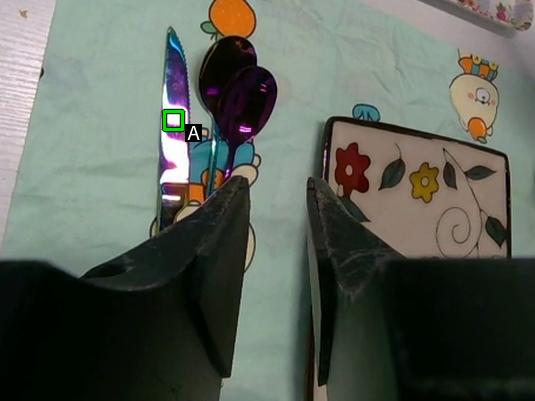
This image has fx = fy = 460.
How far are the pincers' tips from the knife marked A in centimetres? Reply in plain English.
About 16.9 cm from the knife marked A.

